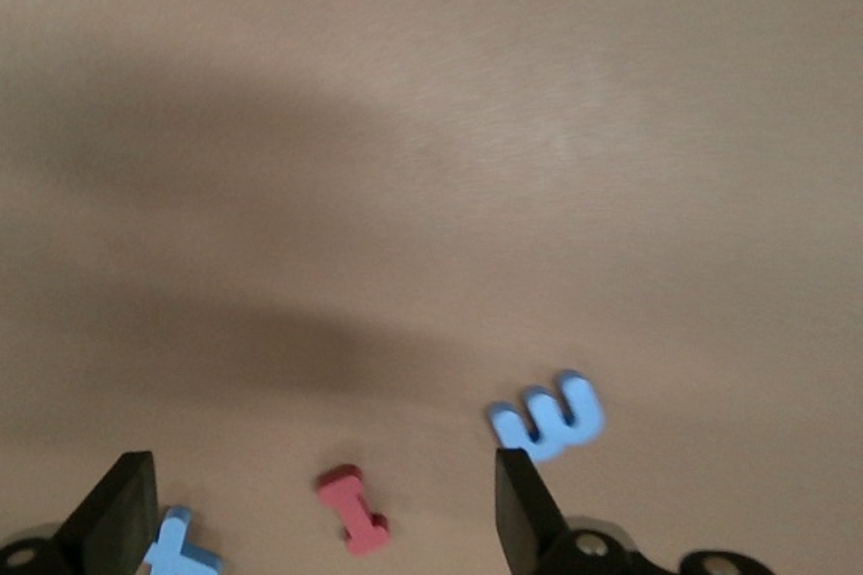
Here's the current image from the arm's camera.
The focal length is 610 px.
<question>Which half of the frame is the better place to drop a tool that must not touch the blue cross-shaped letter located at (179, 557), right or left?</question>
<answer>right</answer>
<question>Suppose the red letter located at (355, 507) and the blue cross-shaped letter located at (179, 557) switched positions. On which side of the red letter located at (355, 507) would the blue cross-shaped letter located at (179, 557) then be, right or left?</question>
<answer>right</answer>
